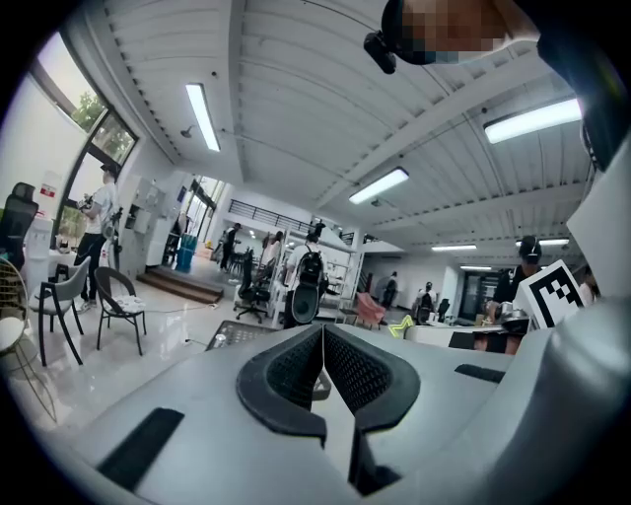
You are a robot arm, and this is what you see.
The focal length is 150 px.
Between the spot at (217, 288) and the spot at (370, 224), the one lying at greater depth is the spot at (370, 224).
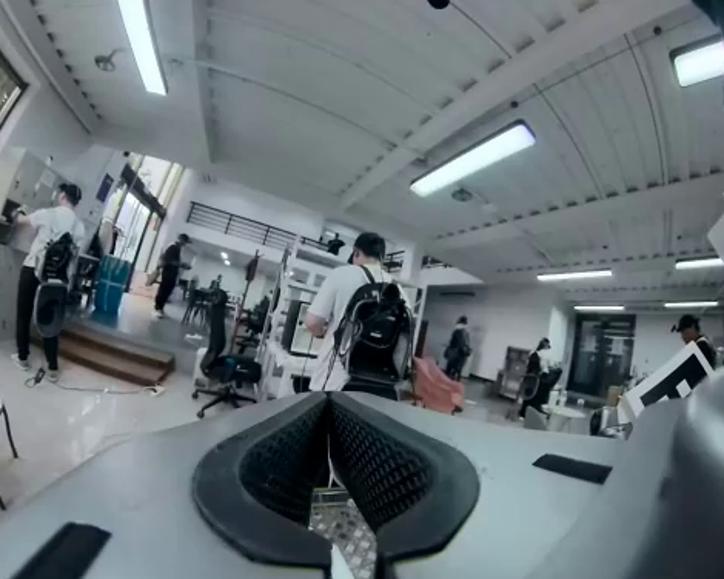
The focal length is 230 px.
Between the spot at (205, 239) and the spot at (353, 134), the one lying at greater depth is the spot at (205, 239).
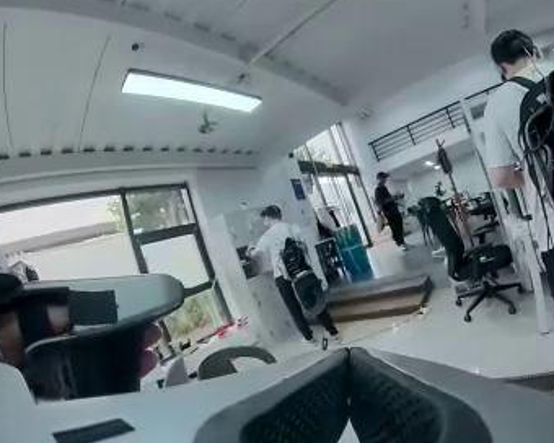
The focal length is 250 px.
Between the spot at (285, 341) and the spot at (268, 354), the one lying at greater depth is the spot at (285, 341).
